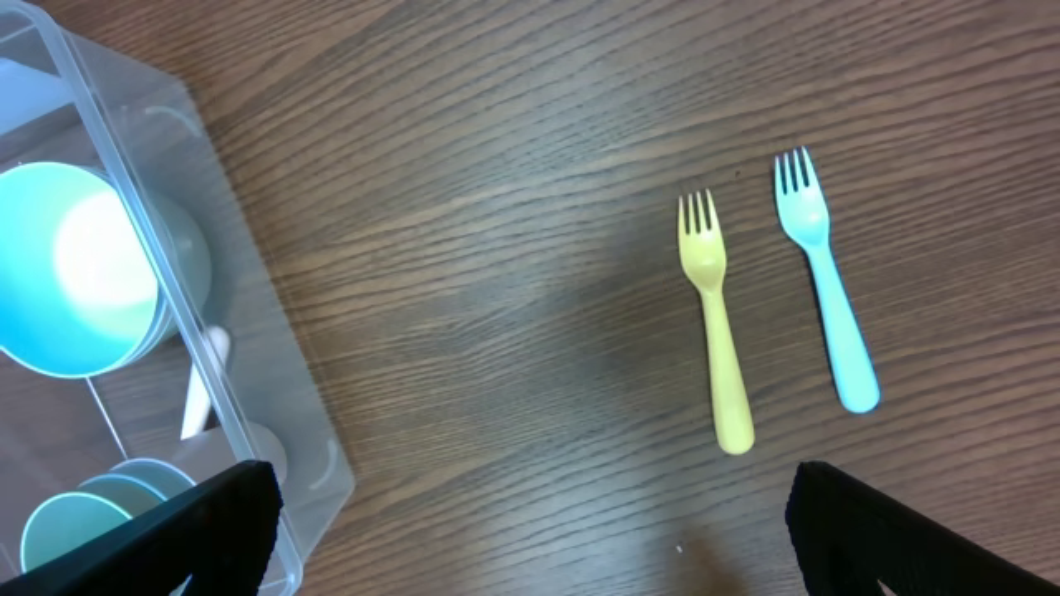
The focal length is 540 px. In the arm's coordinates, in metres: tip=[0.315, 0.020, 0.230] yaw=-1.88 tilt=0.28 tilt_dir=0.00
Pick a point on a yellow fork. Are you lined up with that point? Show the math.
Yellow fork: at (701, 242)
Where the gripper would land: (561, 292)
Gap right in the image ≈ 0.080 m
Gap up in the image ≈ 0.032 m
Image right, in the arm's axes = (cos(yaw), sin(yaw)) = (cos(-1.88), sin(-1.88)) = (-0.304, -0.953)
Image up, in the arm's axes = (-sin(yaw), cos(yaw)) = (0.953, -0.304)
Move = gap right × image right + gap up × image up = 0.080 × (-0.304, -0.953) + 0.032 × (0.953, -0.304) = (0.006, -0.086) m
New position = tip + move = (0.315, 0.020) + (0.006, -0.086) = (0.321, -0.066) m
Distance to move = √(0.006² + (-0.086)²) = 0.086 m
Lined up (within 0.02 m)? 0.086 ≥ 0.02, so no
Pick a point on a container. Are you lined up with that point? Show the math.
Container: at (96, 113)
Where the gripper would land: (561, 292)
Gap right in the image ≈ -0.212 m
Gap up in the image ≈ 0.092 m
Image right, in the arm's axes = (cos(yaw), sin(yaw)) = (cos(-1.88), sin(-1.88)) = (-0.304, -0.953)
Image up, in the arm's axes = (-sin(yaw), cos(yaw)) = (0.953, -0.304)
Move = gap right × image right + gap up × image up = -0.212 × (-0.304, -0.953) + 0.092 × (0.953, -0.304) = (0.152, 0.174) m
New position = tip + move = (0.315, 0.020) + (0.152, 0.174) = (0.467, 0.194) m
Distance to move = √(0.152² + 0.174²) = 0.231 m
Lined up (within 0.02 m)? 0.231 ≥ 0.02, so no
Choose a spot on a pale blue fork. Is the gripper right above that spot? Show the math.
Pale blue fork: at (800, 197)
Where the gripper would land: (561, 292)
Gap right in the image ≈ 0.133 m
Gap up in the image ≈ 0.058 m
Image right, in the arm's axes = (cos(yaw), sin(yaw)) = (cos(-1.88), sin(-1.88)) = (-0.304, -0.953)
Image up, in the arm's axes = (-sin(yaw), cos(yaw)) = (0.953, -0.304)
Move = gap right × image right + gap up × image up = 0.133 × (-0.304, -0.953) + 0.058 × (0.953, -0.304) = (0.015, -0.144) m
New position = tip + move = (0.315, 0.020) + (0.015, -0.144) = (0.330, -0.124) m
Distance to move = √(0.015² + (-0.144)²) = 0.145 m
Lined up (within 0.02 m)? 0.145 ≥ 0.02, so no
